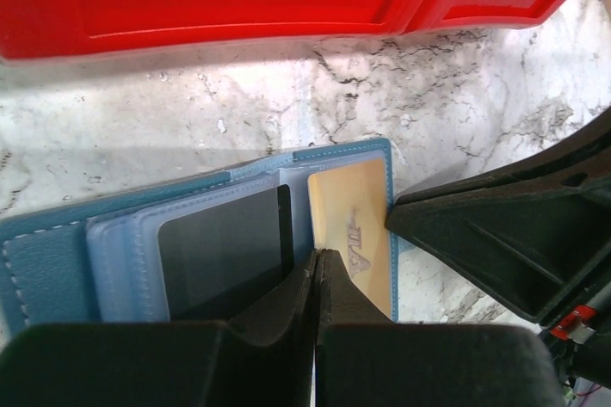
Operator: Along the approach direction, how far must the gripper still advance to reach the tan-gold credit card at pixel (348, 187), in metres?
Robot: Around 0.034 metres forward.
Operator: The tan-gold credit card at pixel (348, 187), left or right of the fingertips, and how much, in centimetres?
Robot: That's 1.2 centimetres right.
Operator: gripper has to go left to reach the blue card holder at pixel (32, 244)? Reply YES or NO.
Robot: YES
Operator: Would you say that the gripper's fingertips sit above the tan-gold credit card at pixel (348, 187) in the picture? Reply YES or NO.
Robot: NO.
